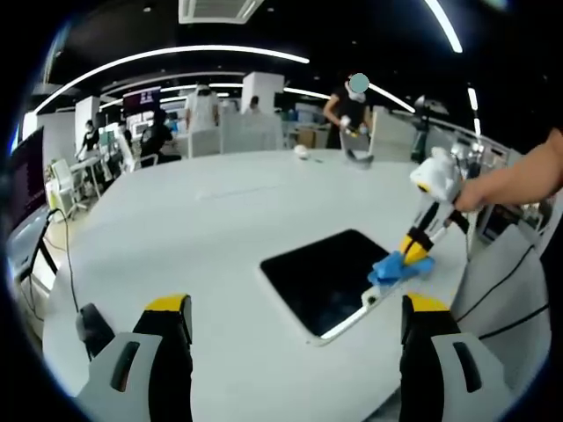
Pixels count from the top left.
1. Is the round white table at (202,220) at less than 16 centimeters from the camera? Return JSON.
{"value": false}
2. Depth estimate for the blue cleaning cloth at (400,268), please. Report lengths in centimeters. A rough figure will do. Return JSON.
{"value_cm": 26}
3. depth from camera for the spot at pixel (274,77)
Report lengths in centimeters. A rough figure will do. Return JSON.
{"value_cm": 434}
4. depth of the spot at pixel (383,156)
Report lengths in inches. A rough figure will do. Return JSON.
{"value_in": 48}
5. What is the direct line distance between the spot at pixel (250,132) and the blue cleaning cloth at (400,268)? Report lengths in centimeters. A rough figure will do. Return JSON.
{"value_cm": 116}
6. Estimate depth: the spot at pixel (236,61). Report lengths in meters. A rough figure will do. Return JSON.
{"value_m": 3.61}
